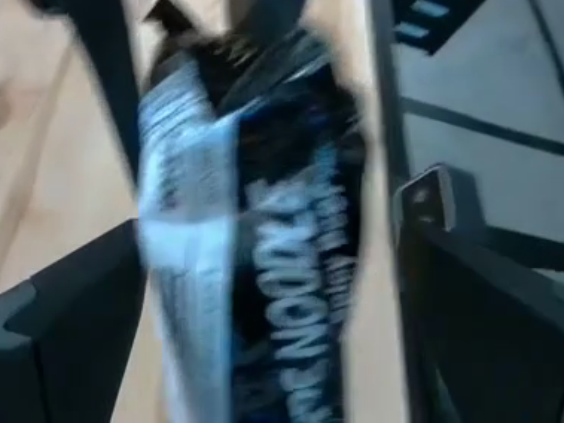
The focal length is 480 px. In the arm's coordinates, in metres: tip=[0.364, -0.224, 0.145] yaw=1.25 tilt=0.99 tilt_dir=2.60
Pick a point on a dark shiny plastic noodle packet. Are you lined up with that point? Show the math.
Dark shiny plastic noodle packet: pixel (256, 237)
Where the gripper would land if lowered straight down: (159, 373)
Error right in the image ≈ -0.016 m (measured in the arm's xy plane; from this camera angle, the point appears right of the landing spot)
Error up in the image ≈ -0.014 m (measured in the arm's xy plane; from this camera angle, the point appears above the landing spot)
Image right, in the arm's axes = (cos(yaw), sin(yaw)) = (cos(1.25), sin(1.25)) = (0.315, 0.949)
Image up, in the arm's axes = (-sin(yaw), cos(yaw)) = (-0.949, 0.315)
Move = error right × image right + error up × image up = -0.016 × (0.315, 0.949) + (-0.014) × (-0.949, 0.315) = (0.008, -0.020) m
Target = tip + move = (0.364, -0.224) + (0.008, -0.020) = (0.372, -0.244) m
Distance to move = √(0.008² + (-0.020)²) = 0.022 m
Lined up (within 0.02 m)? 0.022 ≥ 0.02, so no
